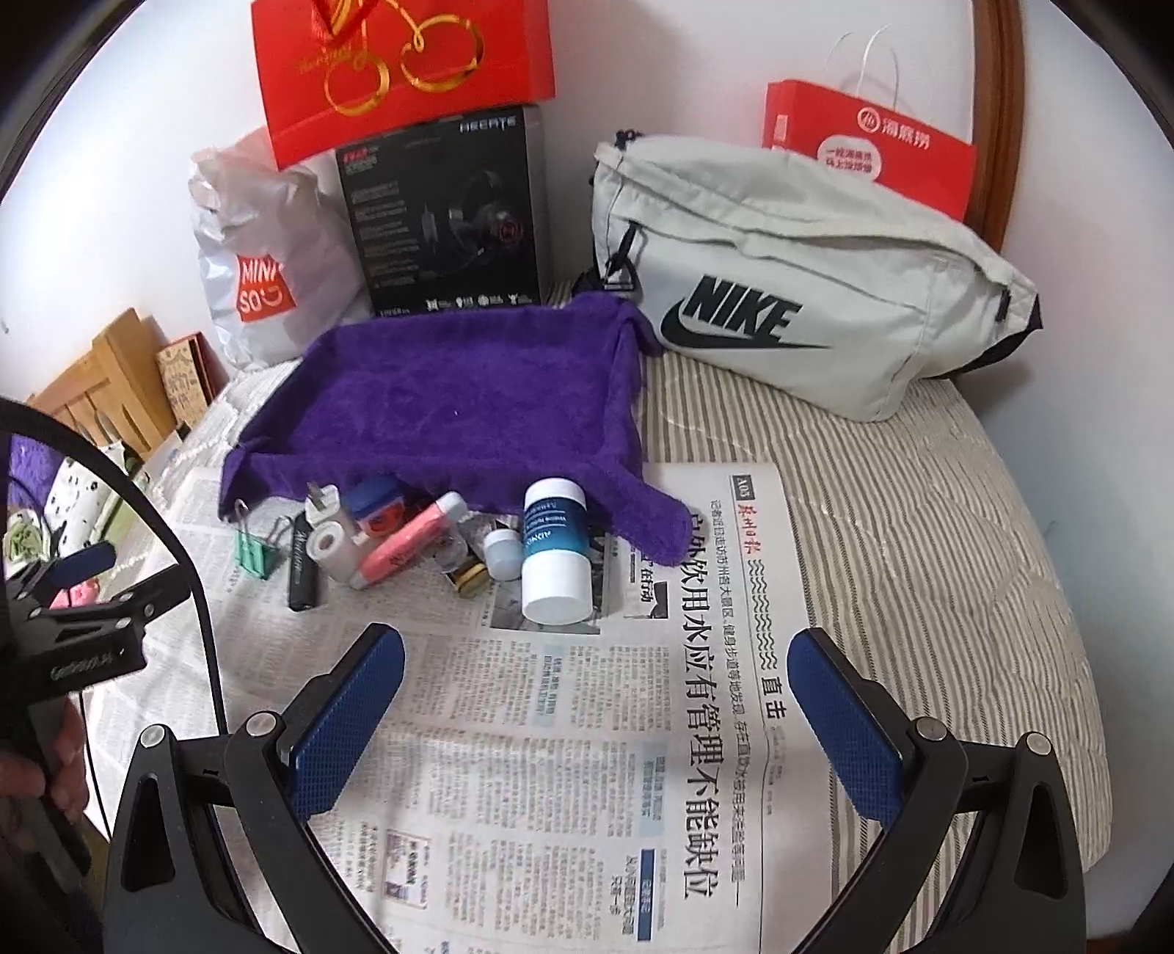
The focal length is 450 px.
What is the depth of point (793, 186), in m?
0.285
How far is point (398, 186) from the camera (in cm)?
35.1
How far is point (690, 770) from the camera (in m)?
0.176
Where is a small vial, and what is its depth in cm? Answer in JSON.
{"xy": [501, 555], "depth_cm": 24.4}
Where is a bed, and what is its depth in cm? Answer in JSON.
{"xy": [918, 529], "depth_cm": 26.3}
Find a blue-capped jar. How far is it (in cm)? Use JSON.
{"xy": [378, 507], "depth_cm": 25.8}
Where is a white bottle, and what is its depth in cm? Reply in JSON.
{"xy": [556, 551], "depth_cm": 22.6}
